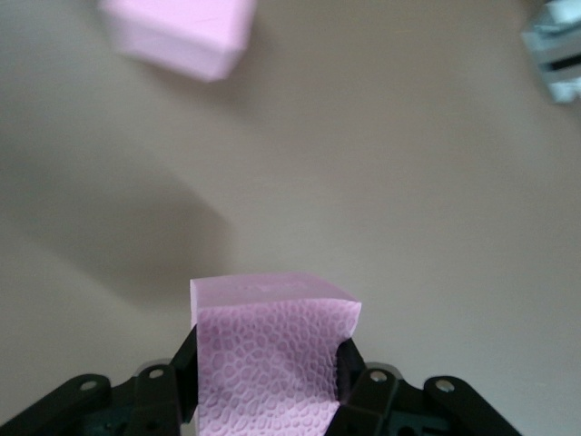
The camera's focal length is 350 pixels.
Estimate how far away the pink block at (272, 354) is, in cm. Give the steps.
Real size ≈ 5.1 cm
Endpoints: (198, 354), (334, 354)
Size in pixels = 334 - 198 = 136 px
Depth = focal length * real size / size in pixels = 350 * 5.1 / 136 = 13.1 cm
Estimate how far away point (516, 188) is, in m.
0.34
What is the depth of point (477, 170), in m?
0.32
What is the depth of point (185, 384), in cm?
12.4
